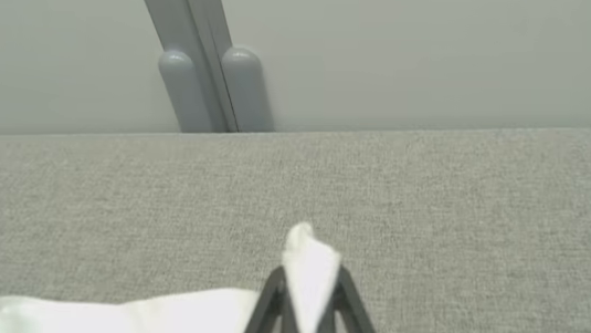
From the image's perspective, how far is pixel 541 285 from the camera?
20.5 cm

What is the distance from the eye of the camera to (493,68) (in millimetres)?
534

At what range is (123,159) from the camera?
28.7 cm

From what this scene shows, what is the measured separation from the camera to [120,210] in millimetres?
255

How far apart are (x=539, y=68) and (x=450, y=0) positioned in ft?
0.367

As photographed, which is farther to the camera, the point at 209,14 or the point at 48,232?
the point at 209,14

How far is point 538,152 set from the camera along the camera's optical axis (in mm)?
265

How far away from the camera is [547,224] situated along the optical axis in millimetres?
228

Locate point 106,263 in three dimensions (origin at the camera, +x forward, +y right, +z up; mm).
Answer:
(230, -81, -42)

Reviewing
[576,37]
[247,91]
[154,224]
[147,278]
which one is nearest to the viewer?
[147,278]

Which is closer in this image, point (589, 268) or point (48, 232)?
point (589, 268)

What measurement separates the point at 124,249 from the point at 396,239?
0.386 ft

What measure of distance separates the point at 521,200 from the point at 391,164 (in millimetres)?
61

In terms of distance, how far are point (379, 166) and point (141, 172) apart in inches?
4.68

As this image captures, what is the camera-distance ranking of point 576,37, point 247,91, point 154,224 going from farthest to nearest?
point 247,91, point 576,37, point 154,224

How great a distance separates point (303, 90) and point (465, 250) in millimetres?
389

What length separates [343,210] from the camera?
242 mm

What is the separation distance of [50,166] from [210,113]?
33.8 cm

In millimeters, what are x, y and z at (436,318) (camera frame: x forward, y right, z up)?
(198, 52, -56)

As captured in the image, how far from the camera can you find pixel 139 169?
28.0 centimetres

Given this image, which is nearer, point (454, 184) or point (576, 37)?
point (454, 184)

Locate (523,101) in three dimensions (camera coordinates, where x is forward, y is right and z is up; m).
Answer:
(0.554, 0.225, 0.063)

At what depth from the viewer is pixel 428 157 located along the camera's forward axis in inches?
10.53
